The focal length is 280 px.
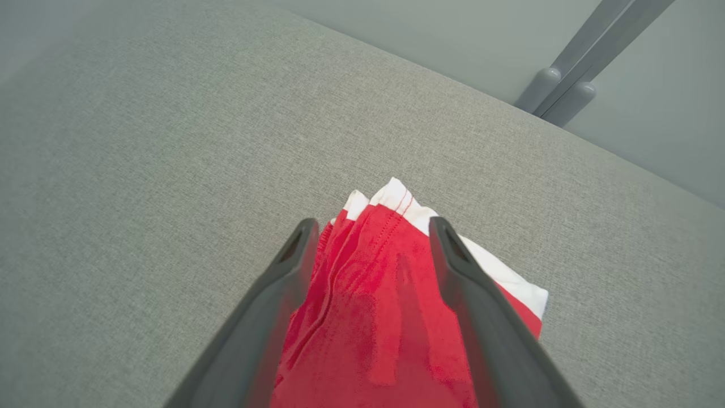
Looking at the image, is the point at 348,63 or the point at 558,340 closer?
the point at 558,340

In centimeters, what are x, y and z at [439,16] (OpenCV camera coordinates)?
(14.1, -33.6, 49.7)

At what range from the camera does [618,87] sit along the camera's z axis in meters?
0.45

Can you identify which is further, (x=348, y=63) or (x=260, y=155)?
(x=348, y=63)

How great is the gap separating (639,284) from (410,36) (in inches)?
21.16

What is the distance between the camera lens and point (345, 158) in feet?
0.81

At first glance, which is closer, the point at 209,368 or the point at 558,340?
the point at 209,368

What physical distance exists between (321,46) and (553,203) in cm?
28.3

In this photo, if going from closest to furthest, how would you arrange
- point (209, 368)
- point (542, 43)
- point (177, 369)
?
point (209, 368) → point (177, 369) → point (542, 43)

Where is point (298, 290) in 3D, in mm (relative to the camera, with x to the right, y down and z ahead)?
(-19, 26, 82)

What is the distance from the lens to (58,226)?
0.724 feet

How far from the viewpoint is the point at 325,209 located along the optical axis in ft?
0.75

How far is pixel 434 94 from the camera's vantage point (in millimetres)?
292

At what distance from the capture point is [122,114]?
25.8cm

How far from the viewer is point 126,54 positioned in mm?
288

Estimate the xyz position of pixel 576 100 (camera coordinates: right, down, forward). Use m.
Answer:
(0.396, -0.189, 0.502)

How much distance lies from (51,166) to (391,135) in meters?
0.31

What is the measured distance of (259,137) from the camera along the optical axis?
9.89 inches

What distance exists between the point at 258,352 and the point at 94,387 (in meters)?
0.23

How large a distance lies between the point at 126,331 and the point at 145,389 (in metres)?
0.04

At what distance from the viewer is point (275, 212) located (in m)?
0.23

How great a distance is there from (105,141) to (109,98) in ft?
0.17

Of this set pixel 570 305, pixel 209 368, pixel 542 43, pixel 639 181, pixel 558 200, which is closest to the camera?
pixel 209 368
